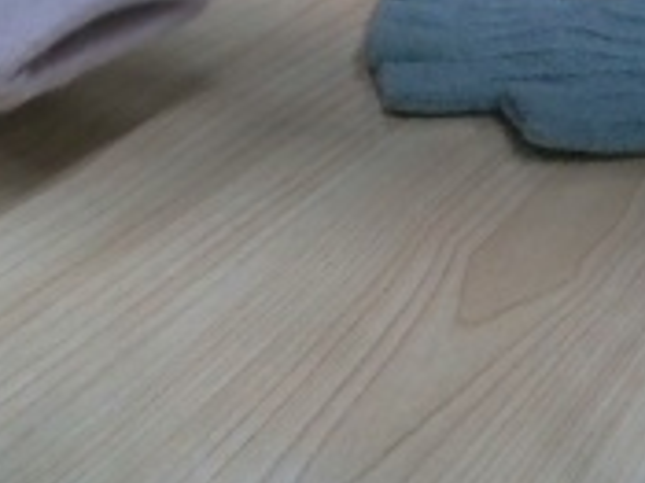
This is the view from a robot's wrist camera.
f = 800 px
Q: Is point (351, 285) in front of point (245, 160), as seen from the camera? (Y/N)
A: Y.
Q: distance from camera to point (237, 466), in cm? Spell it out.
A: Fifteen centimetres.
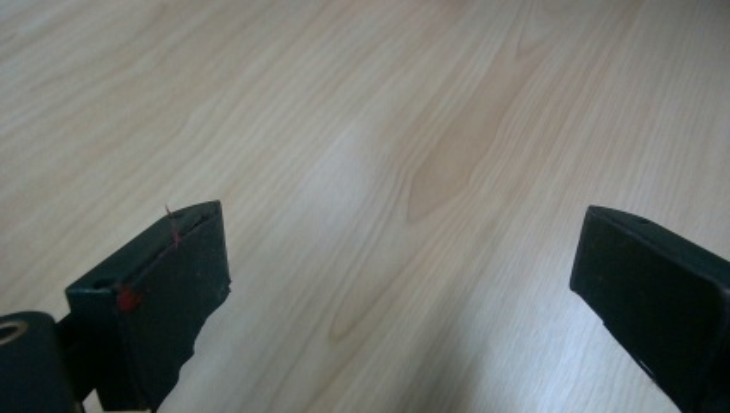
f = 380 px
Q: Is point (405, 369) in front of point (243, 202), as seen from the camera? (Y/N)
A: Y.
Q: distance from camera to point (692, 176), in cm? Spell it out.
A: Seventeen centimetres.
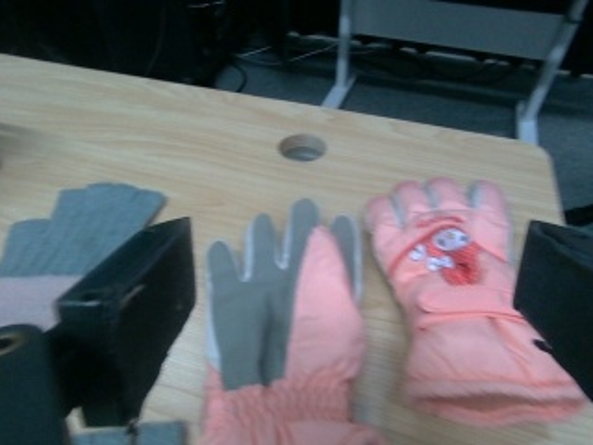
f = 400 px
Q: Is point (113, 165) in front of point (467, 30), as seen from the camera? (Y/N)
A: Y.
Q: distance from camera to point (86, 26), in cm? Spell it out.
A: One hundred twenty-eight centimetres.
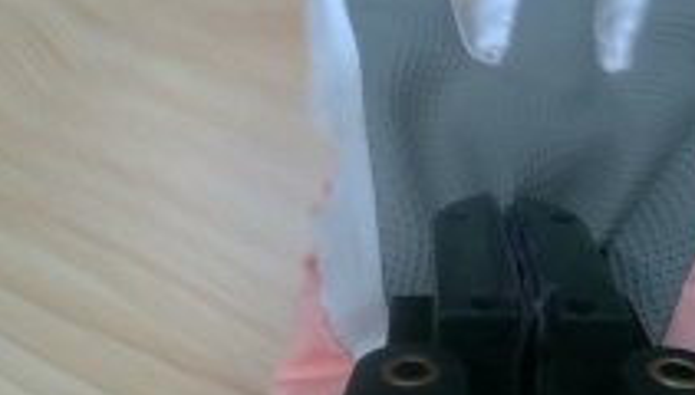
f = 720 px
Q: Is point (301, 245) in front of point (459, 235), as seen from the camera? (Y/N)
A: N.
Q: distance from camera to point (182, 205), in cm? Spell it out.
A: Nineteen centimetres.
